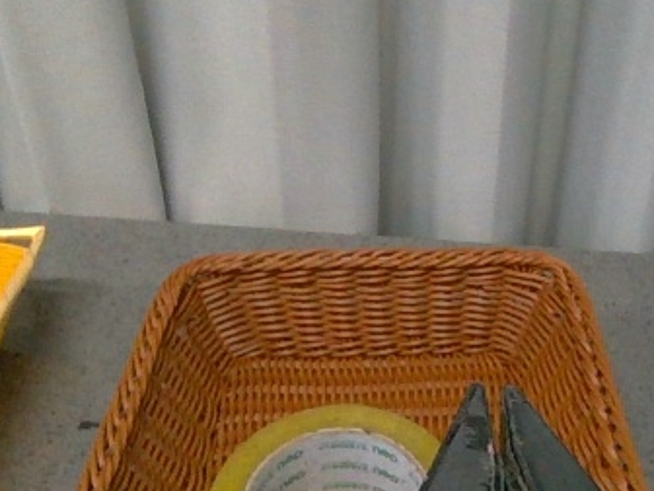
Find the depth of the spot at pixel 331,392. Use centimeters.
44.8 centimeters
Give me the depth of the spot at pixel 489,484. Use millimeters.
78 millimeters
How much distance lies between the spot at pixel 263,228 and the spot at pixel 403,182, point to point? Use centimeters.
11.7 centimeters
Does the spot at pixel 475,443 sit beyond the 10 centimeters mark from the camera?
No
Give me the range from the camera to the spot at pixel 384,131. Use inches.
22.9 inches
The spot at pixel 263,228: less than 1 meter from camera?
Yes
